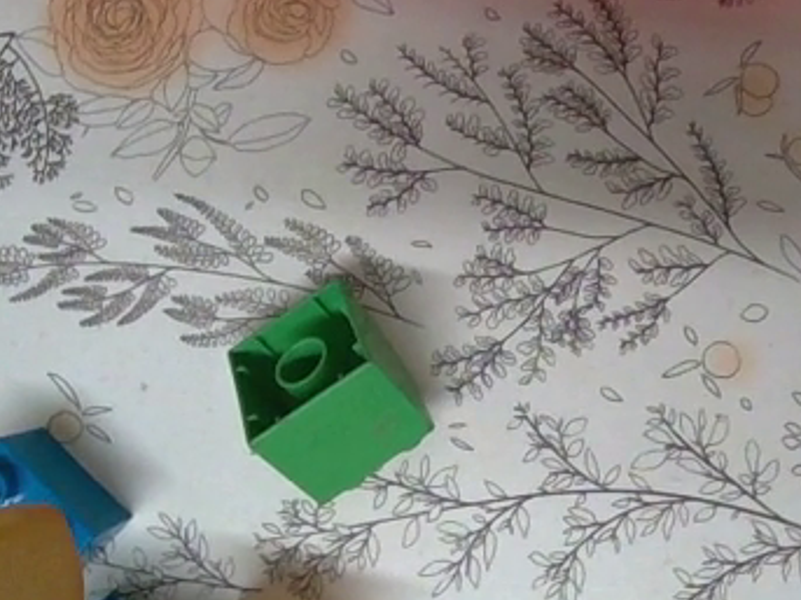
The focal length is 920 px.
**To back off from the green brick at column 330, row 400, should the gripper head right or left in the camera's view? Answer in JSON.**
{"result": "right"}

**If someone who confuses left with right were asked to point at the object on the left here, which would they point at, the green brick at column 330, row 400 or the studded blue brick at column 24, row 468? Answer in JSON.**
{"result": "the green brick"}

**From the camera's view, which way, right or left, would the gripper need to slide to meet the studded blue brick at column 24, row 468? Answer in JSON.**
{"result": "left"}

